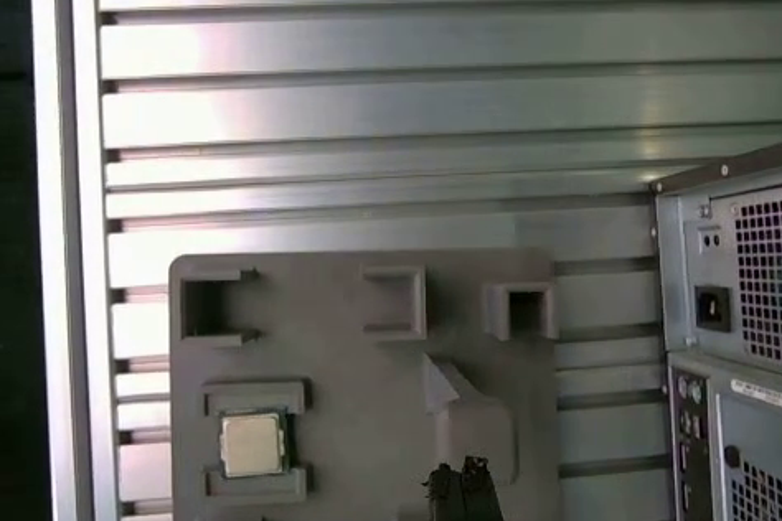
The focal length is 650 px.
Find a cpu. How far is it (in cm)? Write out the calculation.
Position in the image: (249, 444)
Edge pixels: (219, 447), (284, 443)
Apparent span = √((284 − 219)² + (447 − 443)²) = 65 px
True span ≈ 3.4 cm
Depth = focal length × true span / apparent span = 650 × 3.4 / 65 = 34.0 cm
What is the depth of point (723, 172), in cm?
30.9
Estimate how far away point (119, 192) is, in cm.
37.1
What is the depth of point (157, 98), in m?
0.374
